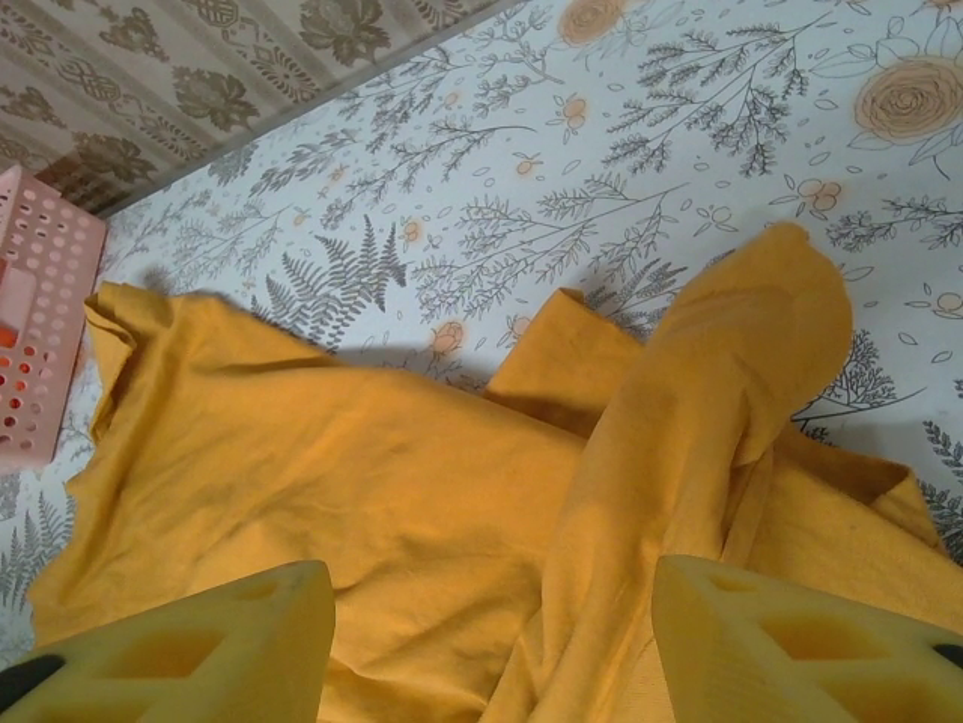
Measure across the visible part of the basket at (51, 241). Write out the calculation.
Real span ≈ 23.3 cm
Edges: (52, 190), (52, 458)
Span in pixels = 458 - 190 = 268 px
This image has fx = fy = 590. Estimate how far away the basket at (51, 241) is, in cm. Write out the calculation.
Distance from the camera = focal length × real span / span in pixels = 590 × 23.3 / 268 = 51.3 cm
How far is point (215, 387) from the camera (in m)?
0.397
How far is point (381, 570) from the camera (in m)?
0.276
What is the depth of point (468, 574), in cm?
26.3
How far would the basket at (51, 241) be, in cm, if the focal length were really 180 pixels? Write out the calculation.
Distance from the camera = focal length × real span / span in pixels = 180 × 23.3 / 268 = 15.6 cm
